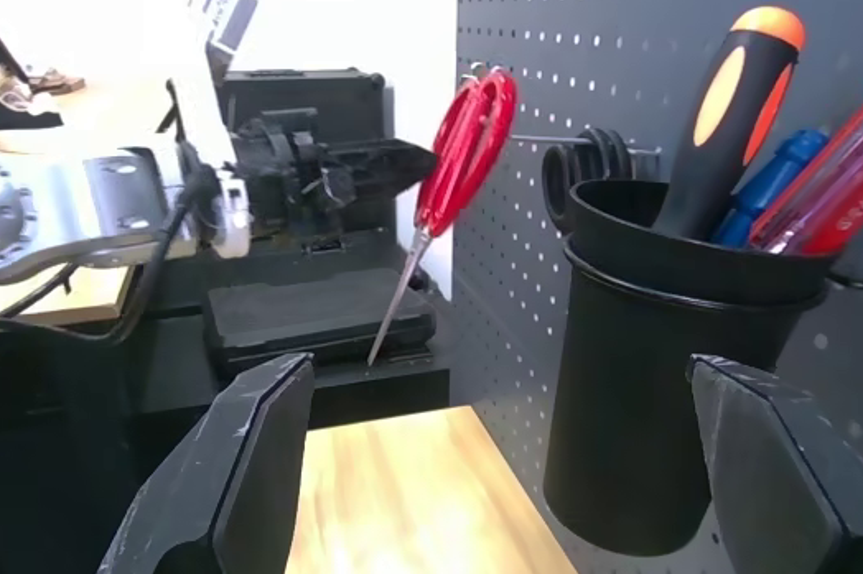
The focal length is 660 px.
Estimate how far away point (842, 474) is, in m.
0.085
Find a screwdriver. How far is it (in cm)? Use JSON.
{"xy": [750, 73], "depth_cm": 19.9}
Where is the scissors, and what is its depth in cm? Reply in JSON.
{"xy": [476, 127], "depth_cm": 33.3}
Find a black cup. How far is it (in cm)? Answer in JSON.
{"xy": [654, 298], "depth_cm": 18.4}
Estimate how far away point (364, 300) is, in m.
1.059
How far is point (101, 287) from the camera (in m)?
0.638
